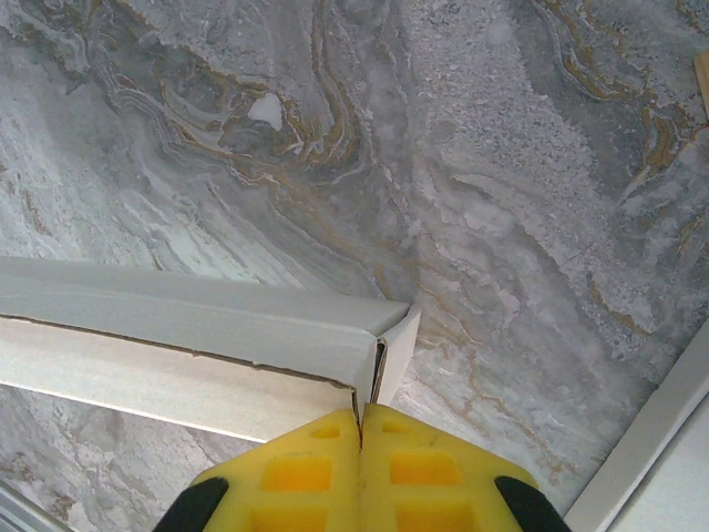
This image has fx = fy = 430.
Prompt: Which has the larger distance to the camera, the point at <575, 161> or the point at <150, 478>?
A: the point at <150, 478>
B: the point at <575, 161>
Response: A: the point at <150, 478>

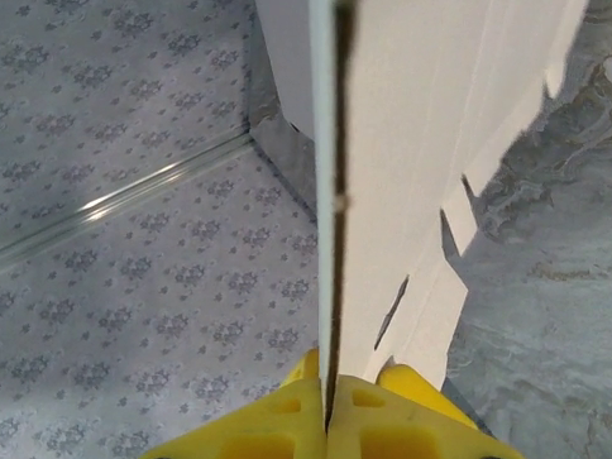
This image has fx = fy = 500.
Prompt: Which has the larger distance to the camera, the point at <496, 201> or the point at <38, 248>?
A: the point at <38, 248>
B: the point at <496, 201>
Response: A: the point at <38, 248>

